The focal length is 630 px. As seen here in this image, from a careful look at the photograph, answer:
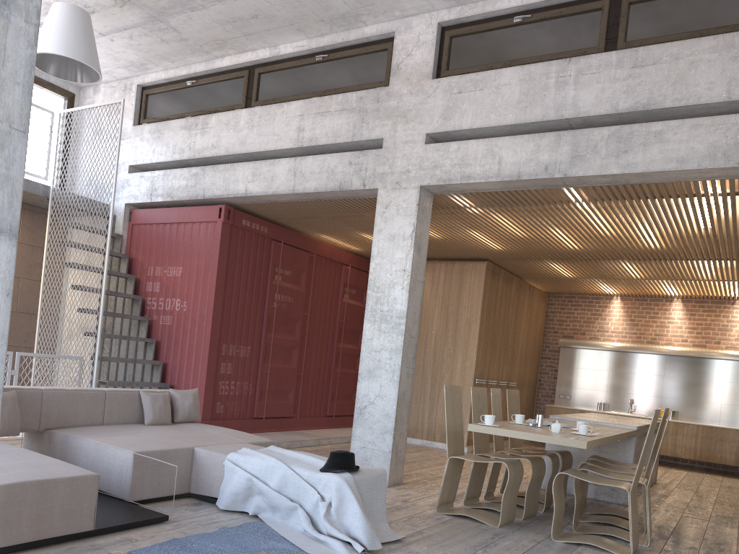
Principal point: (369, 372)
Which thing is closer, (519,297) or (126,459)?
(126,459)

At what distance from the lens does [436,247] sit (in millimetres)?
10032

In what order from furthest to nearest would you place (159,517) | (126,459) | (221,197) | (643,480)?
(221,197) > (643,480) > (126,459) > (159,517)

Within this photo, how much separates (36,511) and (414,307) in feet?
14.2

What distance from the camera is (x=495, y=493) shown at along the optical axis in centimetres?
712

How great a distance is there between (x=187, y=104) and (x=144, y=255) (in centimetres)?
219

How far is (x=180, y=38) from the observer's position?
314 inches

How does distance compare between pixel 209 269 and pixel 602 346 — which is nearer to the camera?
pixel 209 269

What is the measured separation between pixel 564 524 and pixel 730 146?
3577 millimetres

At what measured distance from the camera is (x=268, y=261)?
365 inches

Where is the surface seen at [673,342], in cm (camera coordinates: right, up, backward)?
(606, 60, -1260)

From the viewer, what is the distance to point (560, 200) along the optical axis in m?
6.84

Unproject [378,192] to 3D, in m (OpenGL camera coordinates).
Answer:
(0.10, 1.99, -7.03)

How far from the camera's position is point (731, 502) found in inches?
326

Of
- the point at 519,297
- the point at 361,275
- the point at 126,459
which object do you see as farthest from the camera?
the point at 519,297

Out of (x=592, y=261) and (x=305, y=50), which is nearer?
(x=305, y=50)

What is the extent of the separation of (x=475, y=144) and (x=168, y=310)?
4802 millimetres

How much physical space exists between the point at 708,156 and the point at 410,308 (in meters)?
3.06

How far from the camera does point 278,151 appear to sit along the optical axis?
7870 mm

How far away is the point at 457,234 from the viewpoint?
894 centimetres

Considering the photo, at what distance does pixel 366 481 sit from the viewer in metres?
4.83

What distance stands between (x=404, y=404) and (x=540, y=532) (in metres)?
2.09

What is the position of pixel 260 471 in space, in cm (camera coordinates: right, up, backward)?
(-85, -77, -493)
